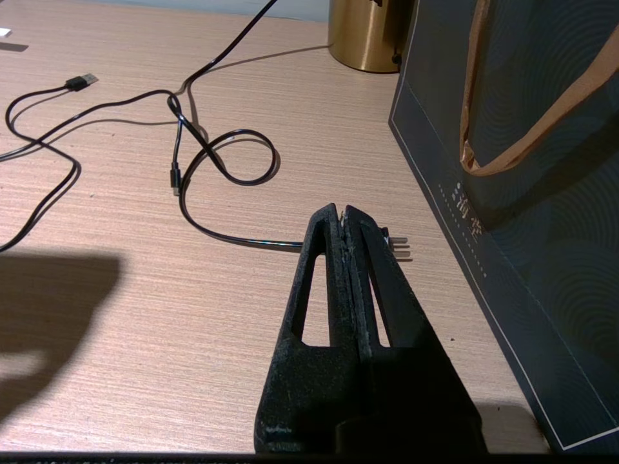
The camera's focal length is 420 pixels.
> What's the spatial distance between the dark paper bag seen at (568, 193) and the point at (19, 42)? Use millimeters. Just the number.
630
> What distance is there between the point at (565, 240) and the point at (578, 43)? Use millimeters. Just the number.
99
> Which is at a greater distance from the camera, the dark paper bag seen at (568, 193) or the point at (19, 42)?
point at (19, 42)
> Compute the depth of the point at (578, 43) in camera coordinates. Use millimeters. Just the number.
194
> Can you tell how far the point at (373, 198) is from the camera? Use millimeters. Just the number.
389
